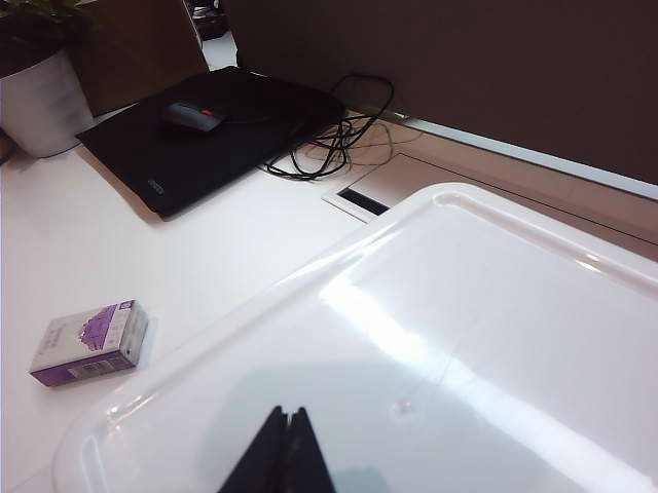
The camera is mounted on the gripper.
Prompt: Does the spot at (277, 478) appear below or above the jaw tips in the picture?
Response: below

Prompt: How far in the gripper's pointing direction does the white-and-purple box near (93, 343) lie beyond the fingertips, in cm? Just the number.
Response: 20.2

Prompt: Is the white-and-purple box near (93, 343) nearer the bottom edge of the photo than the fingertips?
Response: no

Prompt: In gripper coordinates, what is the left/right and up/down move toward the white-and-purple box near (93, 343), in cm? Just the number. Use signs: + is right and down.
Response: (-18.1, 17.2)

